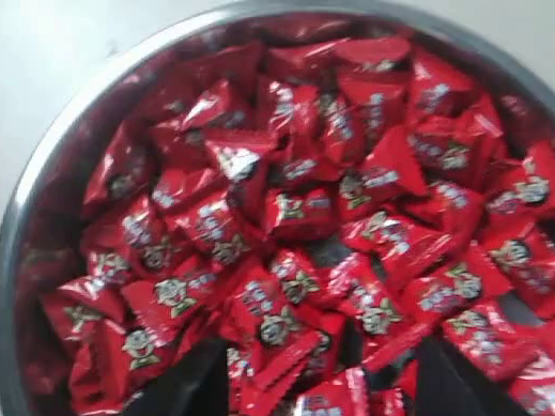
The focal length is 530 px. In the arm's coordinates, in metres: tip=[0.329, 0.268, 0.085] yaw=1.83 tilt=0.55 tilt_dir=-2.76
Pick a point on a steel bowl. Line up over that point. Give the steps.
Steel bowl: pixel (36, 259)
Going straight down, the gripper lands at: (336, 359)
Error right in the image: about -0.111 m
Error up in the image: about 0.036 m
Image right, in the arm's axes = (cos(yaw), sin(yaw)) = (cos(1.83), sin(1.83)) = (-0.256, 0.967)
Image up, in the arm's axes = (-sin(yaw), cos(yaw)) = (-0.967, -0.256)
Move = error right * image right + error up * image up = -0.111 * (-0.256, 0.967) + 0.036 * (-0.967, -0.256) = (-0.006, -0.117) m
Target = tip + move = (0.329, 0.268) + (-0.006, -0.117) = (0.323, 0.151) m
Length of the move = sqrt((-0.006)^2 + (-0.117)^2) = 0.117 m
Lined up before moving (within 0.02 m)? 0.117 >= 0.02, so no
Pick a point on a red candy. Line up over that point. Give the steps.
Red candy: pixel (548, 280)
Going straight down, the gripper lands at: (336, 359)
Error right in the image: about 0.080 m
Error up in the image: about 0.030 m
Image right, in the arm's axes = (cos(yaw), sin(yaw)) = (cos(1.83), sin(1.83)) = (-0.256, 0.967)
Image up, in the arm's axes = (-sin(yaw), cos(yaw)) = (-0.967, -0.256)
Move = error right * image right + error up * image up = 0.080 * (-0.256, 0.967) + 0.030 * (-0.967, -0.256) = (-0.049, 0.070) m
Target = tip + move = (0.329, 0.268) + (-0.049, 0.070) = (0.280, 0.338) m
Length of the move = sqrt((-0.049)^2 + 0.070^2) = 0.085 m
Lined up before moving (within 0.02 m)? 0.085 >= 0.02, so no
